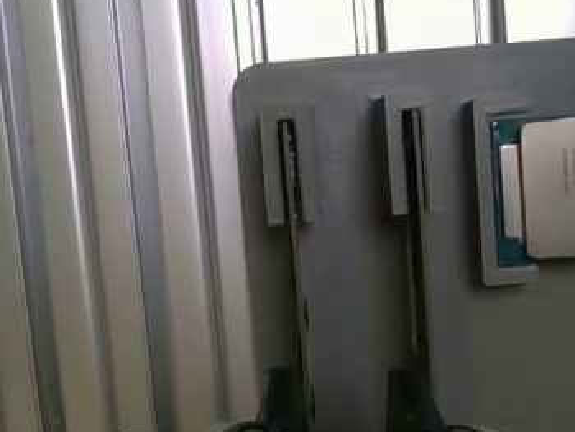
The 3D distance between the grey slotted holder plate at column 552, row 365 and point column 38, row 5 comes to 211 mm.
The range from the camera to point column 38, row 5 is 218 mm.
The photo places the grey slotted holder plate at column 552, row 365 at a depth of 214 mm.
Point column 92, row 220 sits 223 mm from the camera.
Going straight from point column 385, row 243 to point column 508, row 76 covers 67 mm.
